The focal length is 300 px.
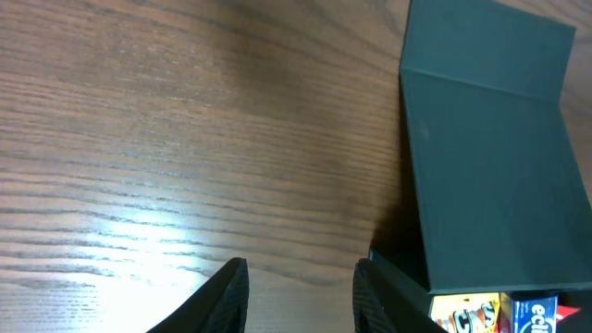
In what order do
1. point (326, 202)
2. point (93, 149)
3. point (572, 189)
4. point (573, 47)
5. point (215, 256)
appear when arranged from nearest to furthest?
point (93, 149), point (215, 256), point (326, 202), point (572, 189), point (573, 47)

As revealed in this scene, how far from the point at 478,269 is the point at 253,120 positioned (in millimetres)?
199

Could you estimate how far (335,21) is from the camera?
0.237 meters

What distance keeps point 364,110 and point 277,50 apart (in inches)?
3.44

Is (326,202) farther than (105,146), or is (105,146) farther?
(326,202)

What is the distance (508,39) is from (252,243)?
306 mm

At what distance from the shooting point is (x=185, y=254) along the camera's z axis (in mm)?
232

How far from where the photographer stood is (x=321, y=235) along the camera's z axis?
263 millimetres

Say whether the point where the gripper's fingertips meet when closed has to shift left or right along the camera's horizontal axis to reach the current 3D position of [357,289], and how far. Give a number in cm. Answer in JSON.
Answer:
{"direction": "right", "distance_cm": 1.8}

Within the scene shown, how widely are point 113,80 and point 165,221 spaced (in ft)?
0.345

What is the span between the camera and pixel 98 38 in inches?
7.64

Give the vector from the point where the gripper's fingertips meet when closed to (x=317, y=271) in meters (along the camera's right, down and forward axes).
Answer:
(0.018, 0.060, 0.173)

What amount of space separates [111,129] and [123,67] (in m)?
0.042

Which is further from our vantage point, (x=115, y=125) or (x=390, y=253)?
(x=390, y=253)

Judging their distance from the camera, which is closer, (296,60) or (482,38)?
(296,60)

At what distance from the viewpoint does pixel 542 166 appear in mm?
276

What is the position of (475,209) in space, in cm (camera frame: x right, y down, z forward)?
(13.9, 3.4, 23.4)

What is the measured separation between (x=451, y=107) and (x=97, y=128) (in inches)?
10.96

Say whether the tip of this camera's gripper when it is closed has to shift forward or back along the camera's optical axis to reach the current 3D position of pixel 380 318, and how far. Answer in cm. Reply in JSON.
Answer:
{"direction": "back", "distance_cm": 3.1}

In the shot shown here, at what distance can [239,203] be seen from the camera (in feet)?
0.781

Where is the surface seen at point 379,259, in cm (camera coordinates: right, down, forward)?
(7.1, 8.2, 26.5)

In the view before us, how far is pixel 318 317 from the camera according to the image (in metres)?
0.276

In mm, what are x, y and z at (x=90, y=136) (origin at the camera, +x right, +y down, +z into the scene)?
(-141, -21, 202)

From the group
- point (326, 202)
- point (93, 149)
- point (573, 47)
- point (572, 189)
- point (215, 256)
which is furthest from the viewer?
point (573, 47)

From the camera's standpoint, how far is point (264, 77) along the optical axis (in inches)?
8.98

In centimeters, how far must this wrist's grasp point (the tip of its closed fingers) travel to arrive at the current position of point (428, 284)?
15.0

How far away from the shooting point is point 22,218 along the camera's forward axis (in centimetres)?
19.8
